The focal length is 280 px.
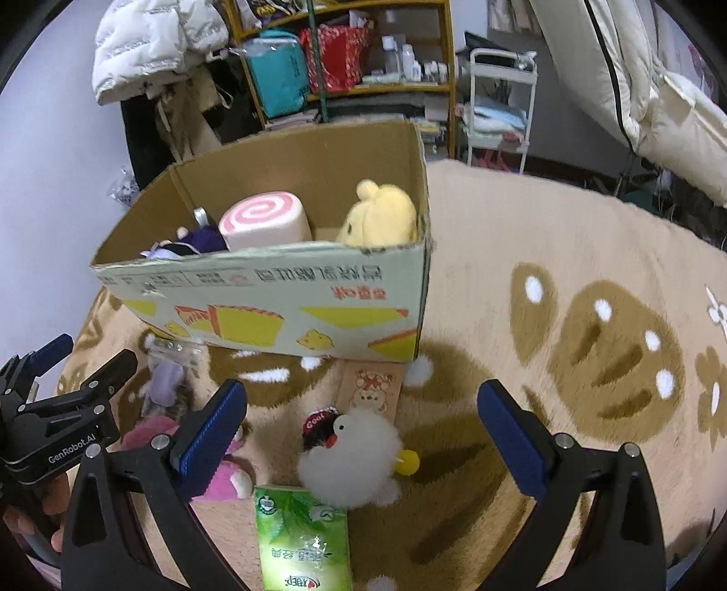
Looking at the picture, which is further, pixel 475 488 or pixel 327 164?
pixel 327 164

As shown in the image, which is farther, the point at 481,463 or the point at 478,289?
the point at 478,289

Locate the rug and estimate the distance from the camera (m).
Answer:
(567, 254), 0.226 m

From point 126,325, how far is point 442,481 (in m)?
0.36

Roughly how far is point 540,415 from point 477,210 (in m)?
0.22

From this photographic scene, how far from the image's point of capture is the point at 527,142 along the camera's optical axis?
618 mm

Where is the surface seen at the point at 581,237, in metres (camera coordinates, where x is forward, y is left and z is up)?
(0.237, -0.244, 0.071)

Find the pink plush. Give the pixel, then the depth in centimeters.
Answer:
(221, 483), 13.3 centimeters

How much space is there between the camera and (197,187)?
0.24 m

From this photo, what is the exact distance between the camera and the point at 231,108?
81.5 cm

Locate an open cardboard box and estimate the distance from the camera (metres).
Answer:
(272, 296), 0.133 metres

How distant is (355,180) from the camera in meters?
0.23

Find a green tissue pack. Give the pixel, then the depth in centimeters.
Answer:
[301, 536], 11.0 centimeters

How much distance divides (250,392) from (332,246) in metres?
0.15

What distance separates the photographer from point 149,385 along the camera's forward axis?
201 mm

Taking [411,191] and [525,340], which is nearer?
[525,340]

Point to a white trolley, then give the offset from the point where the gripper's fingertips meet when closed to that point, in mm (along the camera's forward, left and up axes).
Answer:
(500, 100), offset (587, -488, 754)

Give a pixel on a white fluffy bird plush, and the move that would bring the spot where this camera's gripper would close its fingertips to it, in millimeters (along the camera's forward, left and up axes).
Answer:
(355, 454), offset (-1, 5, -41)

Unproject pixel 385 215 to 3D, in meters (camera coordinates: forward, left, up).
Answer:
(0.129, -0.011, 0.041)

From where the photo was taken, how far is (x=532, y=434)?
0.218 feet

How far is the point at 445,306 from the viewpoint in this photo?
0.699ft

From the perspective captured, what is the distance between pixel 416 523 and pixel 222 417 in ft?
0.44

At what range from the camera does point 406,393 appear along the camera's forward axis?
0.18 metres
